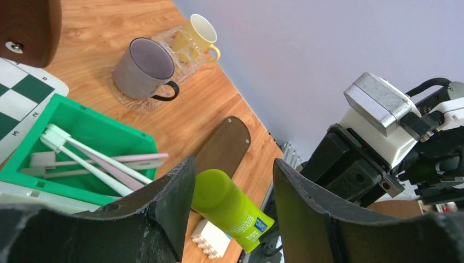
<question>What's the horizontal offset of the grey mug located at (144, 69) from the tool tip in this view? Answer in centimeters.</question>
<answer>Should be 16.3cm left.</answer>
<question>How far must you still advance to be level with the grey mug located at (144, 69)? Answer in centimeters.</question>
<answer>Estimated 26.9cm.</answer>
